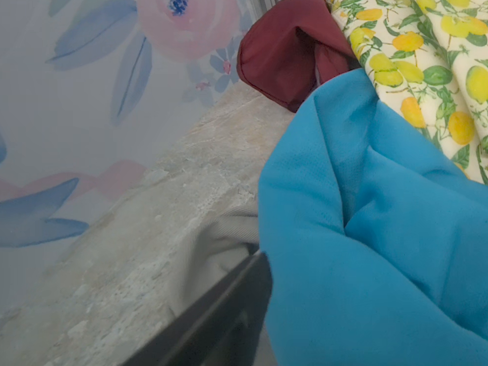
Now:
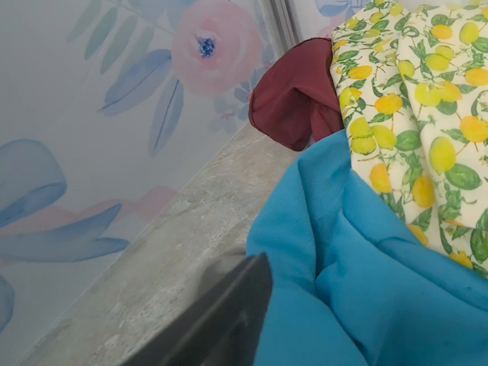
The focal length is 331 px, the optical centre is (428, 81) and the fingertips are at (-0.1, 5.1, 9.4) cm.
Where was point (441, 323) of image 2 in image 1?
out of view
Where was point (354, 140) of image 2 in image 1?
[377, 74]
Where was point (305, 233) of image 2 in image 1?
[327, 177]
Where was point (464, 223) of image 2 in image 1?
out of view
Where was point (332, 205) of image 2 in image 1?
[355, 147]
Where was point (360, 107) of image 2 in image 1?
[376, 44]
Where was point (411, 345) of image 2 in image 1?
[474, 281]
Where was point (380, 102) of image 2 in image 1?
[398, 40]
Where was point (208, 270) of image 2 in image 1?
[201, 236]
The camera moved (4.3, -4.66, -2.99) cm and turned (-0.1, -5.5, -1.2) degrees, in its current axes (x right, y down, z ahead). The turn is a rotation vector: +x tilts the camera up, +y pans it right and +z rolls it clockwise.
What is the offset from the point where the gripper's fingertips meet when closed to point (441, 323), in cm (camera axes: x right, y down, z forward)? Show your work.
Match in image 1: out of view, so can't triangulate
Depth ≈ 18.1 cm
Right of the camera ≈ 0.7 cm
Down from the camera ≈ 12.4 cm
Offset = (right, down, depth) - fingertips = (0.7, 12.4, 18.1) - (-0.1, 5.1, 9.4) = (0.8, 7.3, 8.7) cm
Is that point where the fingertips would close? no
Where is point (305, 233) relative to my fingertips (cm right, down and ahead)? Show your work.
Match in image 1: (327, 177)
Lens distortion: small, but non-square pixels can throw off triangulation
Depth ≈ 22.4 cm
Right of the camera ≈ -8.3 cm
Down from the camera ≈ 9.6 cm
Offset = (right, down, depth) - fingertips = (-8.3, 9.6, 22.4) - (-0.1, 5.1, 9.4) = (-8.2, 4.5, 13.0) cm
Is that point where the fingertips would close? no
